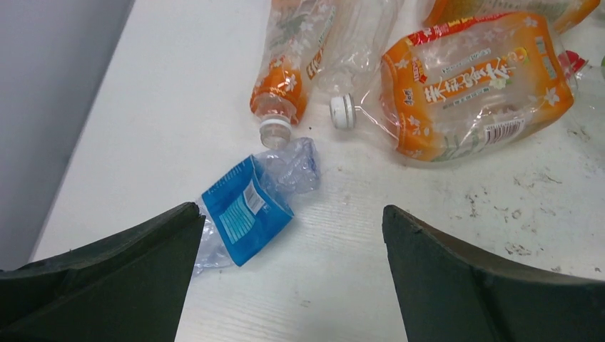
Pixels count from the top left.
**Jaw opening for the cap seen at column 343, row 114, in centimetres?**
2.2

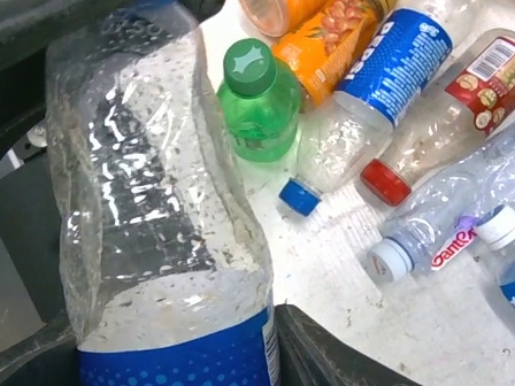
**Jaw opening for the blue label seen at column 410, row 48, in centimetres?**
5.2

